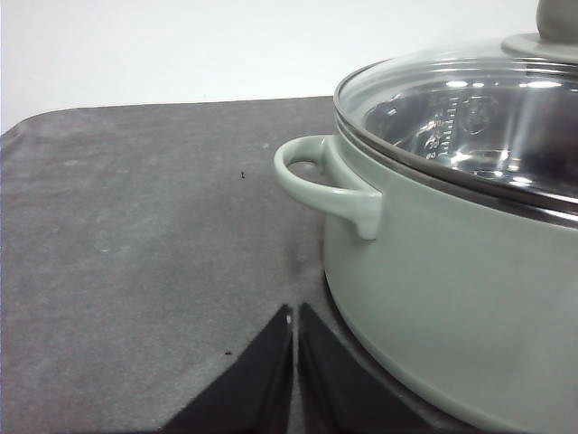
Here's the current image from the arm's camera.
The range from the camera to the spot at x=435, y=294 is 174 millimeters.
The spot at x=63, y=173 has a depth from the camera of 490 millimeters.
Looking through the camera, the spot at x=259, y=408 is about 74 millimeters away.
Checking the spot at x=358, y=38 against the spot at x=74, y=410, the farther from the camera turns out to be the spot at x=358, y=38.
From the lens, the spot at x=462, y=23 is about 698 millimeters away.
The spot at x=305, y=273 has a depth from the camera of 327 millimeters.
